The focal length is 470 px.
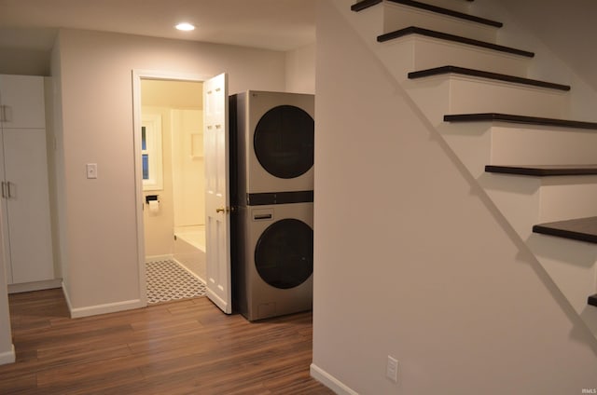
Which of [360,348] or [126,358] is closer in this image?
[360,348]

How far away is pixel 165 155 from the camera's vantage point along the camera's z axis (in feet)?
19.2

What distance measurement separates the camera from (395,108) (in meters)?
2.12

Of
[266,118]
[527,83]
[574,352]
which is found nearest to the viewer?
[574,352]

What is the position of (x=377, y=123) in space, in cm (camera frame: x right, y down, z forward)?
(38, -35, 223)

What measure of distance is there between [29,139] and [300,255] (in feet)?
9.15

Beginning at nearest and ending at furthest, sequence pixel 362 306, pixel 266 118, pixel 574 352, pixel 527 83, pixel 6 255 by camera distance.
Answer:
pixel 574 352 < pixel 527 83 < pixel 362 306 < pixel 266 118 < pixel 6 255

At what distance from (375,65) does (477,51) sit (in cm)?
46

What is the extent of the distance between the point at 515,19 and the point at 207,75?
2573mm

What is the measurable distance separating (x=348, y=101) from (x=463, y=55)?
59cm

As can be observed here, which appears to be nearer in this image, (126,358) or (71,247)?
(126,358)

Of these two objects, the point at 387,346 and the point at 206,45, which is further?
the point at 206,45

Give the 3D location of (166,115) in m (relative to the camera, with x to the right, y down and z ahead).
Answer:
(-1.63, -1.02, 5.79)

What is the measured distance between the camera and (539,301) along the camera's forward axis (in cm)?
160

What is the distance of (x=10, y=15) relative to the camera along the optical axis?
323cm

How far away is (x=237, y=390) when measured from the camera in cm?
269

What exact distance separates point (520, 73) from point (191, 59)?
2.75 m

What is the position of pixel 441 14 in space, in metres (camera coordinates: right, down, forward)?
(0.69, -0.89, 2.27)

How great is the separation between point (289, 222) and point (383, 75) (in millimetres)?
1928

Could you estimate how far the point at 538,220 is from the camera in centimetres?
152

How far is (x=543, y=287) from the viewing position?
159 cm

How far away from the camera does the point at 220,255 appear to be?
3.96m

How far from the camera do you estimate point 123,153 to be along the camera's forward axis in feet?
12.8
